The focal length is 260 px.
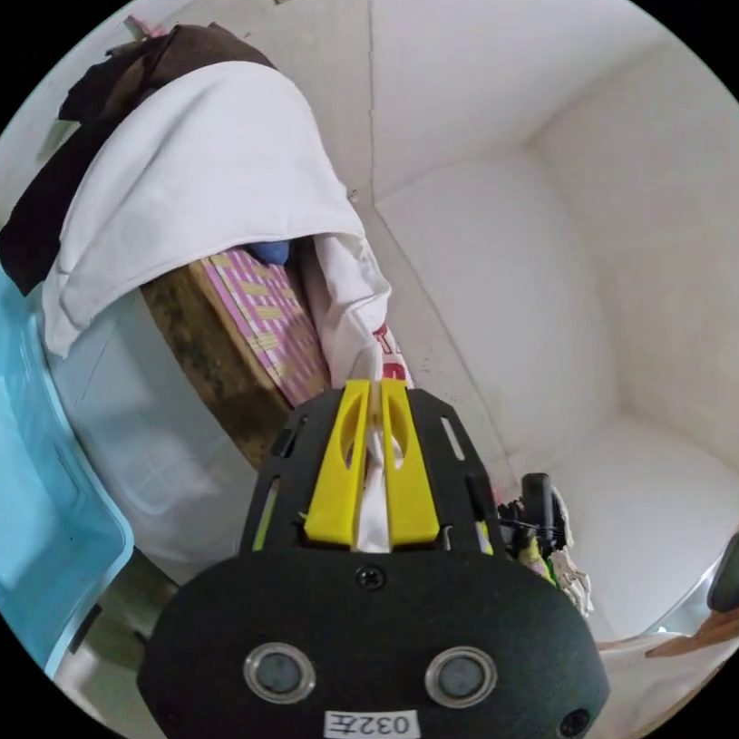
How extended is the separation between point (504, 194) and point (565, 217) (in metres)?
0.646

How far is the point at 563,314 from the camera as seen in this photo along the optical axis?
200.4cm

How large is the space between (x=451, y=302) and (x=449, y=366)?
22.41 inches

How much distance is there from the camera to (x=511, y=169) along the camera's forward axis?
65.11 inches

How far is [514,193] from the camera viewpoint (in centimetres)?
175.2

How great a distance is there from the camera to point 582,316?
1.979 meters

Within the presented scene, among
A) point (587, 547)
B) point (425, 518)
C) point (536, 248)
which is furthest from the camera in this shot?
point (536, 248)

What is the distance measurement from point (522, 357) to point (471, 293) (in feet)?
2.557

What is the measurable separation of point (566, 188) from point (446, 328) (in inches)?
71.70

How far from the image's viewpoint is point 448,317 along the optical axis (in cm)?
213.6

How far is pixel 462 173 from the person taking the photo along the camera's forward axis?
177.4 cm

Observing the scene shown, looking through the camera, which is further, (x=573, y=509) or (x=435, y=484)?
(x=573, y=509)

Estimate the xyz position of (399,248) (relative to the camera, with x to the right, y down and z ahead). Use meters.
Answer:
(0.246, -1.029, 2.045)

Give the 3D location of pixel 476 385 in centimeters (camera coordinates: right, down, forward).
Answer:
(98.4, 14.7, 222.6)

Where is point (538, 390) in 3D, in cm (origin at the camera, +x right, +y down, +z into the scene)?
(164.8, 19.3, 217.0)

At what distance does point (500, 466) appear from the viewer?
2.329 metres

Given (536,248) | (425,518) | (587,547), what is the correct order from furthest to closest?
1. (536,248)
2. (587,547)
3. (425,518)

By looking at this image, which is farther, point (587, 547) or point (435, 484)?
point (587, 547)

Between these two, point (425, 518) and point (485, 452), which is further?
point (485, 452)

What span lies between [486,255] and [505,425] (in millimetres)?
1616

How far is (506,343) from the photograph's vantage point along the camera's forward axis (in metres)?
2.123

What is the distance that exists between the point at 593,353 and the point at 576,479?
4.322 ft

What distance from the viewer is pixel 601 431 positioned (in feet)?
6.988
